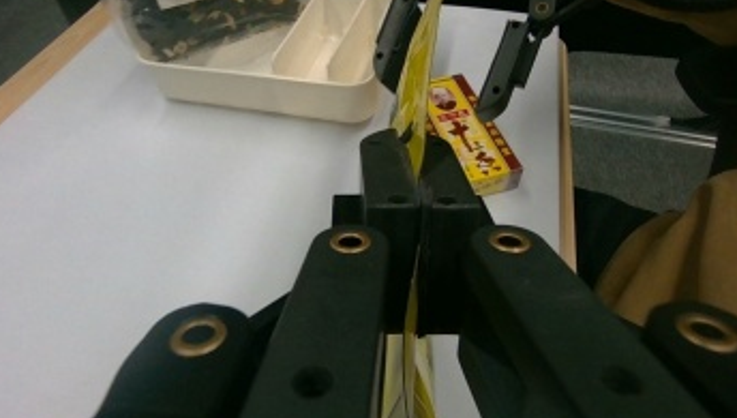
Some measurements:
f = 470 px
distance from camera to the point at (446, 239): 0.086 m
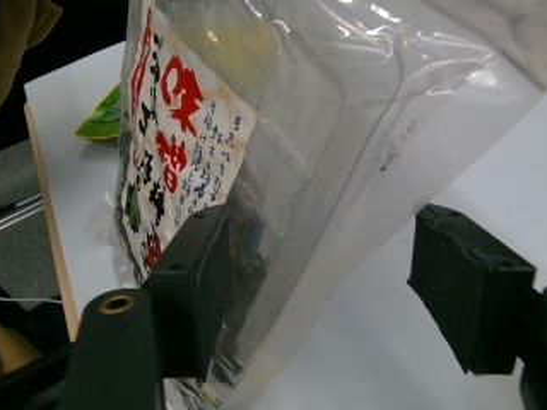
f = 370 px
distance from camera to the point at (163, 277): 0.070 m
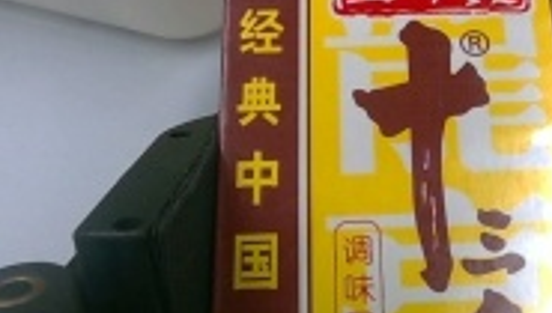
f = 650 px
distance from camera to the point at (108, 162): 0.197 m
